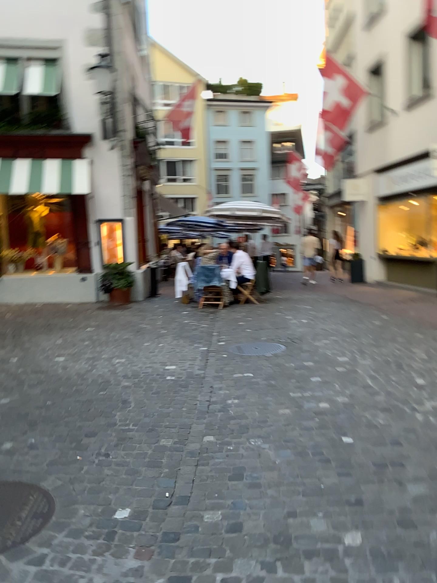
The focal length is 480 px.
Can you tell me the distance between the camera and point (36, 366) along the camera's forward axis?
4.99 meters

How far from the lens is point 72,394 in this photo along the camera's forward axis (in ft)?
13.8

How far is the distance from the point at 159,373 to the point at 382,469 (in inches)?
103

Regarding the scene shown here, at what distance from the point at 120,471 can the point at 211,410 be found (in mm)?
1159

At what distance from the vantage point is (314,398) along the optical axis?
3980 millimetres

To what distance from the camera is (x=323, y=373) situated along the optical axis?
15.3 ft

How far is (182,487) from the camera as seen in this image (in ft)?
8.71

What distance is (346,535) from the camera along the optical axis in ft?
7.11

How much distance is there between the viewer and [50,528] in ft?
7.41

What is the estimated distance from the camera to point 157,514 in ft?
7.84

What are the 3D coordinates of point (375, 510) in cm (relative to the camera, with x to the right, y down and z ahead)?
(77, 110, 235)

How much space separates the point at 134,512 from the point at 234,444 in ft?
3.10

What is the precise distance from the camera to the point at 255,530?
2236 millimetres

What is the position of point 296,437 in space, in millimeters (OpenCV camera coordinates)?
(525, 1020, 3232)

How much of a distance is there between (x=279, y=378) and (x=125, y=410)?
60.5 inches

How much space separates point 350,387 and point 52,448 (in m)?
2.49

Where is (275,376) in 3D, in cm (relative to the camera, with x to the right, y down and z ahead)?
(56, 88, 469)
